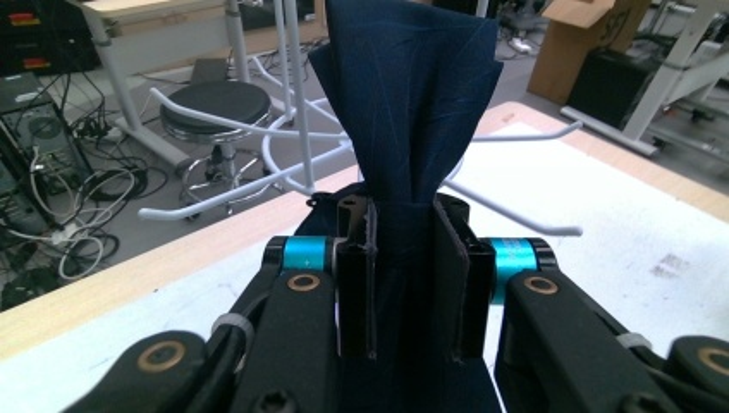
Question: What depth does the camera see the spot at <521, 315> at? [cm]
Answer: About 6.6 cm from the camera.

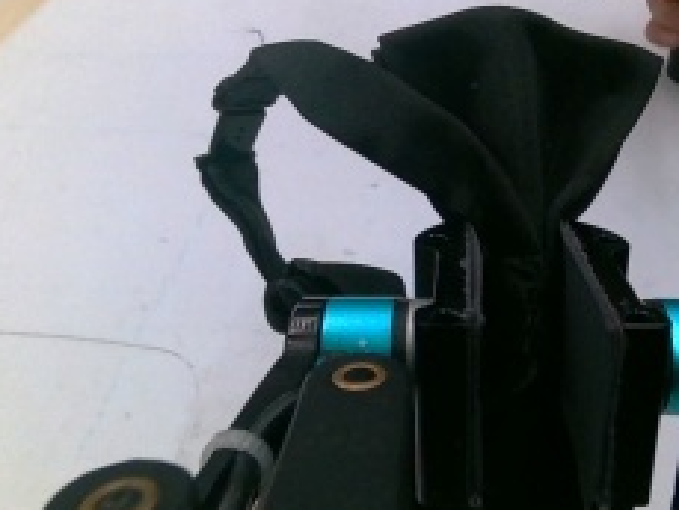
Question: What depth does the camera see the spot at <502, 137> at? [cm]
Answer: About 9.7 cm from the camera.

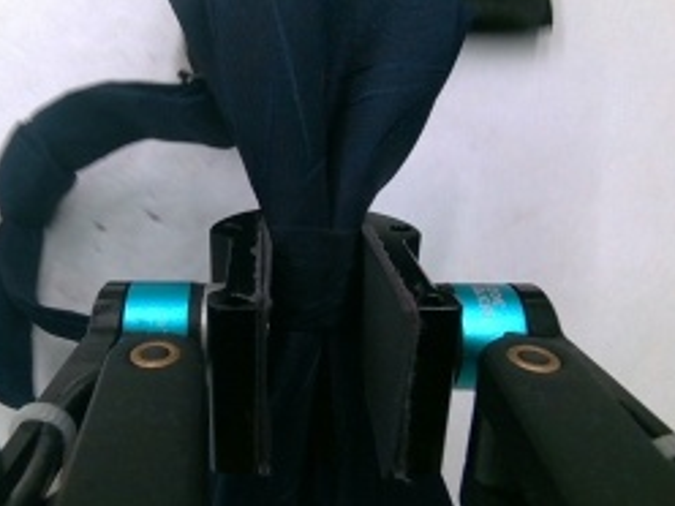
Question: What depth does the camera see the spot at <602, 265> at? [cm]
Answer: About 15.4 cm from the camera.

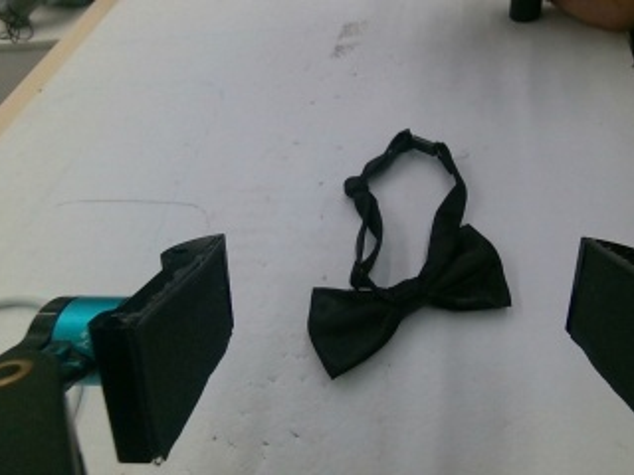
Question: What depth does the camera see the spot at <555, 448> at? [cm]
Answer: About 16.5 cm from the camera.

